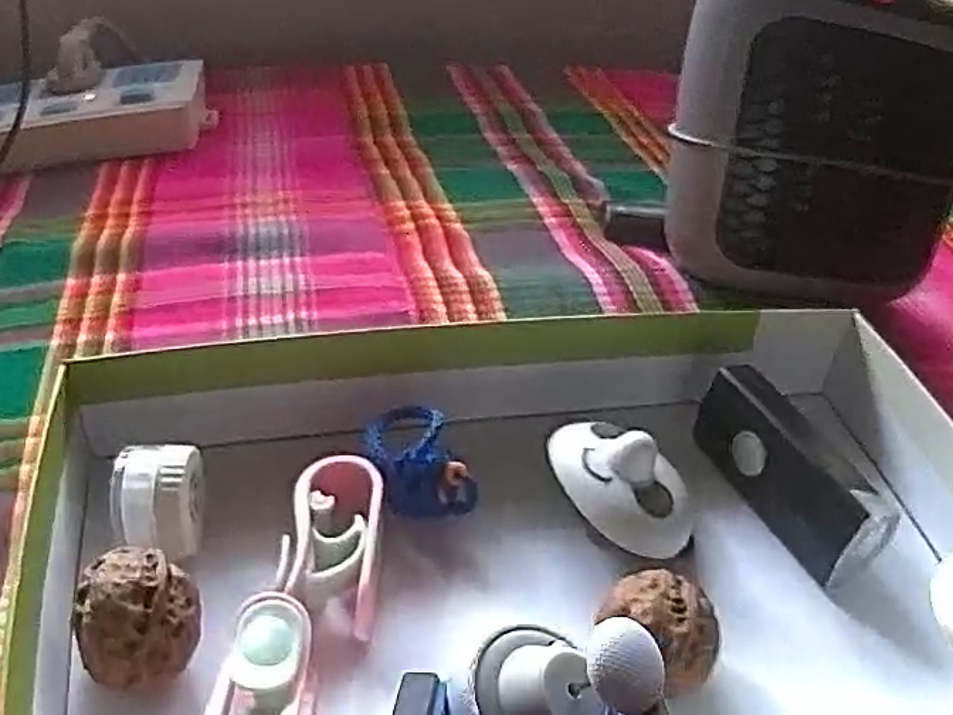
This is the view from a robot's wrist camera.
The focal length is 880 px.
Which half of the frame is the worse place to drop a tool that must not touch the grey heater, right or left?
right
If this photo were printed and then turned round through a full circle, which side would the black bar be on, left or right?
right
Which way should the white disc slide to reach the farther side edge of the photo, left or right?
left
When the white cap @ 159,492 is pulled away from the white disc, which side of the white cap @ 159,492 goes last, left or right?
right
